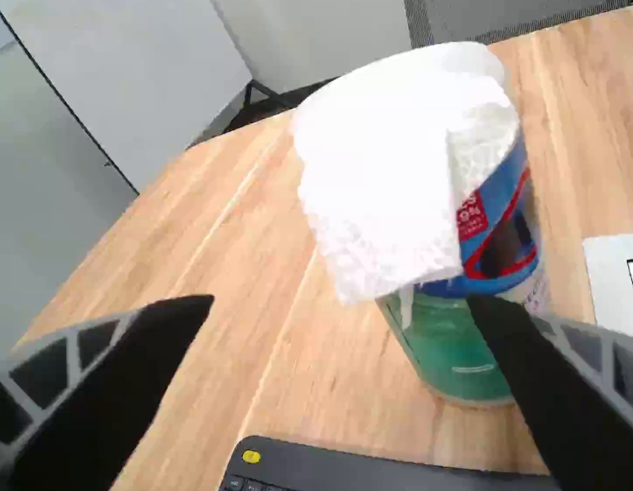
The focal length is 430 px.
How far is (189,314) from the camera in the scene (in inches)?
4.23

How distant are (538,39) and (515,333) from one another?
705 mm

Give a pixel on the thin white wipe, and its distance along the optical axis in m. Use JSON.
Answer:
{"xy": [389, 176], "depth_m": 0.146}

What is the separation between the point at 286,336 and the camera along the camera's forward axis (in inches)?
16.30

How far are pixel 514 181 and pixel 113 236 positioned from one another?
2.472 ft

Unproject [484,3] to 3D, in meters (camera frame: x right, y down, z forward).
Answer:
(0.347, -0.495, 0.790)

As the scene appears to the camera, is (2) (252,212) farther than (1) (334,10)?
No

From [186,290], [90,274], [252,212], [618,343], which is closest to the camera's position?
[618,343]

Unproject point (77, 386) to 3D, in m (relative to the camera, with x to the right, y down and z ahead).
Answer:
(-0.040, 0.024, 0.071)

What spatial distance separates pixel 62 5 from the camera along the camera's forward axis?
1.609m

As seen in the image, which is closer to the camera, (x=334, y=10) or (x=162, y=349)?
(x=162, y=349)

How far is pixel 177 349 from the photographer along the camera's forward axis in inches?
4.05

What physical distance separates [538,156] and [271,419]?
14.49 inches

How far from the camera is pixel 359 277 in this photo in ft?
0.483

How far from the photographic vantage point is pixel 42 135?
1.794 metres

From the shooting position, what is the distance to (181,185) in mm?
809

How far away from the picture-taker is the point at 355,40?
2418 mm

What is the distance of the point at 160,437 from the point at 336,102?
345mm
